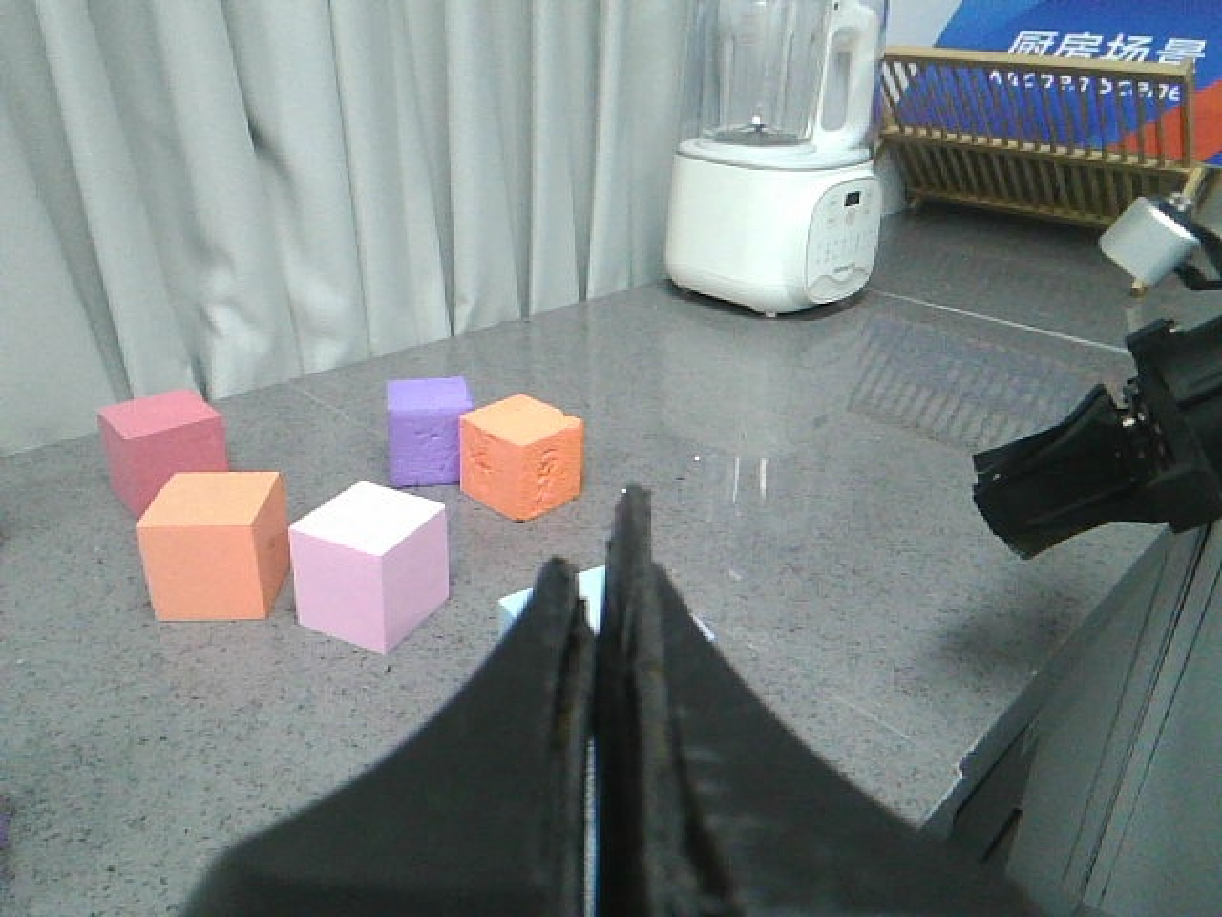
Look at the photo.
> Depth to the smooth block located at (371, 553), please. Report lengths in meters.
Roughly 0.476 meters
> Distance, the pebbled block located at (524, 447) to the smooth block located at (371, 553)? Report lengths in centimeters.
Roughly 15.1 centimeters
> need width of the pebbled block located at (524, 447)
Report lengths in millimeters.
Roughly 81 millimeters
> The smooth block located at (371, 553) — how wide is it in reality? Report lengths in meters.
Roughly 0.081 meters
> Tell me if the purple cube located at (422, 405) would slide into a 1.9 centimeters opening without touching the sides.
No
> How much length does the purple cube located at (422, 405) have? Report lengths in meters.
Roughly 0.077 meters
